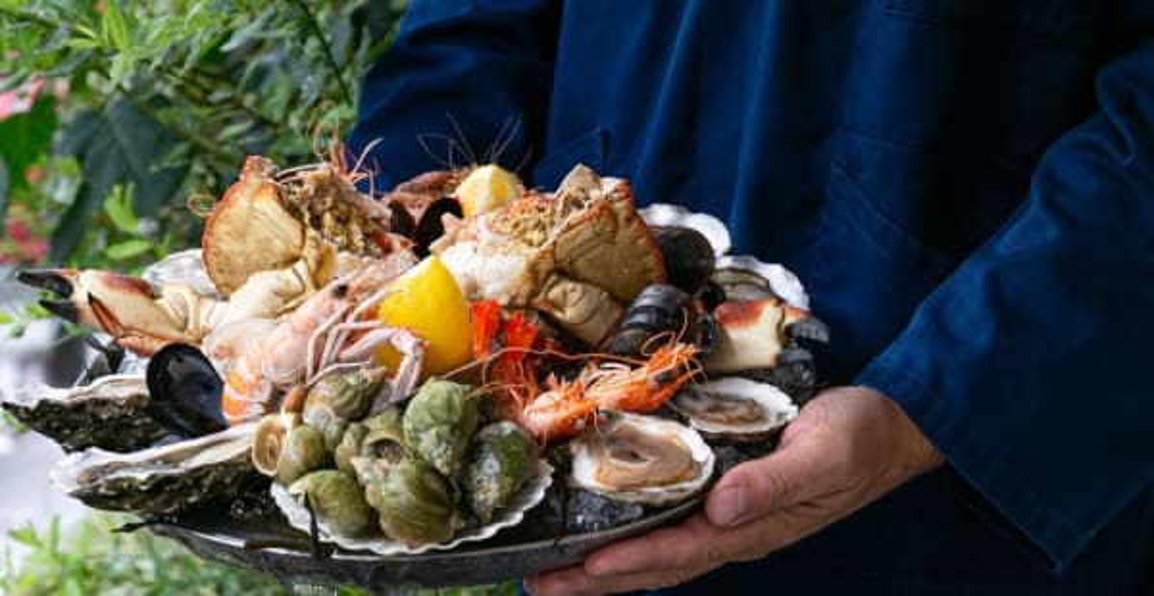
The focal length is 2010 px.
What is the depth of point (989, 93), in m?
1.35
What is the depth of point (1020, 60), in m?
1.34
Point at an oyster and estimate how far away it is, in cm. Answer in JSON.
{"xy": [160, 473], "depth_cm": 112.8}
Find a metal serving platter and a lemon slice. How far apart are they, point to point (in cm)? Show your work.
Metal serving platter: pixel (399, 570), depth ≈ 109.7 cm
Lemon slice: pixel (429, 318), depth ≈ 119.7 cm
Difference in the image plane ≈ 13.7 cm
Depth difference = 119.7 - 109.7 = 10.0 cm
Distance = √(difference in the image plane² + depth difference²) = √(13.7² + 10.0²) = 17.0 cm
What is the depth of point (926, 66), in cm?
134.3
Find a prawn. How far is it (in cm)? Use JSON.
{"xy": [318, 347], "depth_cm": 120.4}
